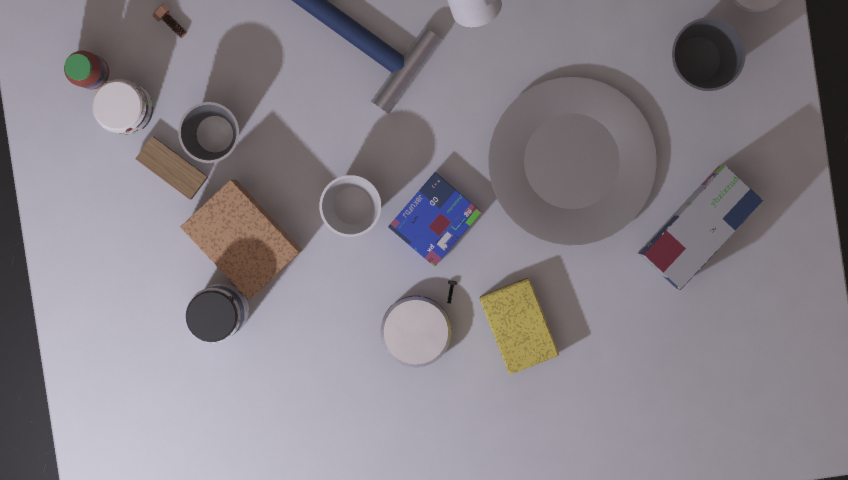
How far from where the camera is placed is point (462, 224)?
2.773 m

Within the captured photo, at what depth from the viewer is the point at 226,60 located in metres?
2.796

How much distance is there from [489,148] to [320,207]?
0.221 m

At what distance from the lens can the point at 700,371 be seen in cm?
280.4

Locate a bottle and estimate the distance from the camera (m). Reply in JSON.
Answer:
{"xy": [86, 70], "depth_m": 2.679}

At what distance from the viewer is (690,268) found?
272.6cm

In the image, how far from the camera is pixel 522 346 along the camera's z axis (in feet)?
9.071

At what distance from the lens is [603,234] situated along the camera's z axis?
2.786 metres

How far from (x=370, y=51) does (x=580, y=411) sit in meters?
0.503

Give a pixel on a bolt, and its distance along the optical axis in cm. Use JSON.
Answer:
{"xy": [169, 20], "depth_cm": 278.3}

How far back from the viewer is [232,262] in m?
2.718

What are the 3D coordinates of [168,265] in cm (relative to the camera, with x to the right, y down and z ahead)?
(-30.9, 3.1, 280.2)

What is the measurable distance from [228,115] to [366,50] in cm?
18.5

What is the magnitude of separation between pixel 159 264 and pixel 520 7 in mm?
535

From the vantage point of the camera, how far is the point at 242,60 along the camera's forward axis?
2796 millimetres

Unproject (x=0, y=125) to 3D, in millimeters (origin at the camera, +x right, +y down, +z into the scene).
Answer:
(-635, -172, 3475)
